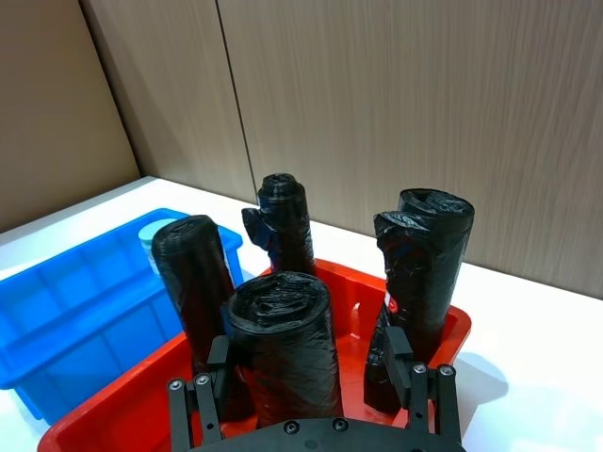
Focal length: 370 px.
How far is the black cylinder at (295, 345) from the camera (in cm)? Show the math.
Actual span ≈ 4.4 cm
Opposite edges: (238, 354), (334, 340)
Span in the image = √((334 − 238)² + (354 − 340)²) = 97 px
Depth = focal length × actual span / span in the image = 370 × 4.4 / 97 = 16.8 cm
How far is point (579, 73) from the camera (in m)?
0.296
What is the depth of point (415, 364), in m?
0.141
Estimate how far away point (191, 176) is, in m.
0.767
